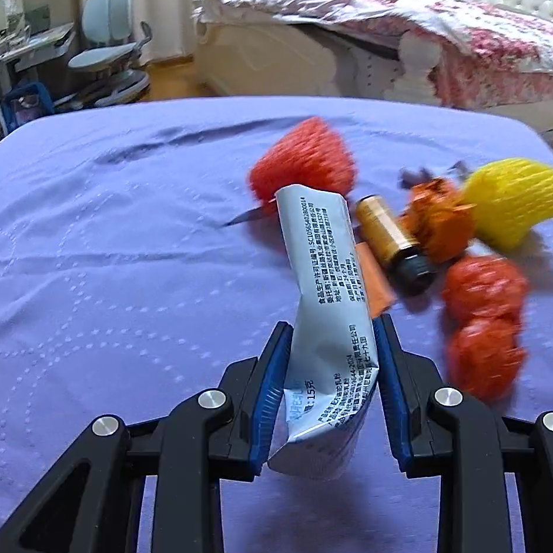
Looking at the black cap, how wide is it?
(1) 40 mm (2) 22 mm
2
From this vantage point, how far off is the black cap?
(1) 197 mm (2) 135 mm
1
